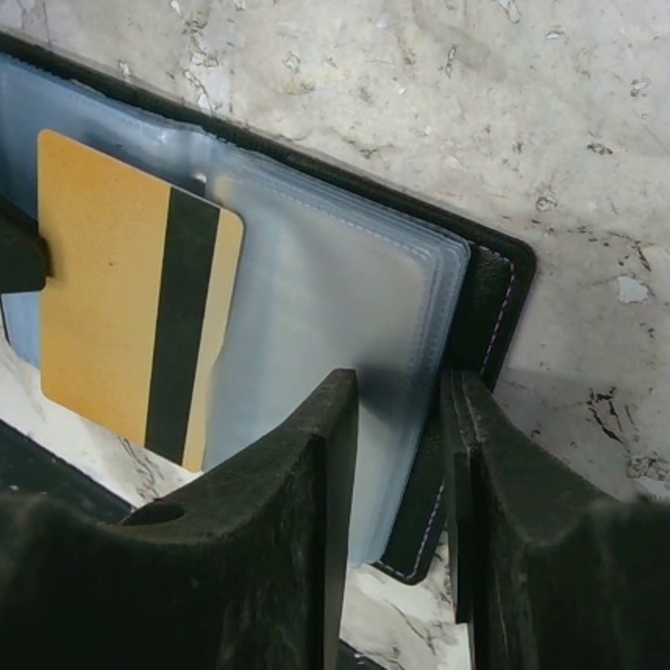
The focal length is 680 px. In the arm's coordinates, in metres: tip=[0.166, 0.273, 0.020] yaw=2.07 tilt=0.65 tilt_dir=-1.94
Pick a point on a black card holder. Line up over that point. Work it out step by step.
Black card holder: at (503, 264)
Spot straight below the gripper: (401, 383)
Gap right in the image ≈ 0.020 m
Gap up in the image ≈ 0.028 m
Image right, in the arm's axes = (cos(yaw), sin(yaw)) = (cos(2.07), sin(2.07)) = (-0.479, 0.878)
Image up, in the arm's axes = (-sin(yaw), cos(yaw)) = (-0.878, -0.479)
Move = gap right × image right + gap up × image up = 0.020 × (-0.479, 0.878) + 0.028 × (-0.878, -0.479) = (-0.034, 0.004) m
New position = tip + move = (0.166, 0.273) + (-0.034, 0.004) = (0.132, 0.277) m
Distance to move = √((-0.034)² + 0.004²) = 0.034 m
Already lined up (within 0.02 m)? 0.034 ≥ 0.02, so no
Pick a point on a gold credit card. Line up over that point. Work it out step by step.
Gold credit card: at (144, 241)
Spot straight below the gripper: (401, 383)
Gap right in the image ≈ -0.064 m
Gap up in the image ≈ 0.026 m
Image right, in the arm's axes = (cos(yaw), sin(yaw)) = (cos(2.07), sin(2.07)) = (-0.479, 0.878)
Image up, in the arm's axes = (-sin(yaw), cos(yaw)) = (-0.878, -0.479)
Move = gap right × image right + gap up × image up = -0.064 × (-0.479, 0.878) + 0.026 × (-0.878, -0.479) = (0.008, -0.069) m
New position = tip + move = (0.166, 0.273) + (0.008, -0.069) = (0.174, 0.204) m
Distance to move = √(0.008² + (-0.069)²) = 0.069 m
Already lined up (within 0.02 m)? 0.069 ≥ 0.02, so no
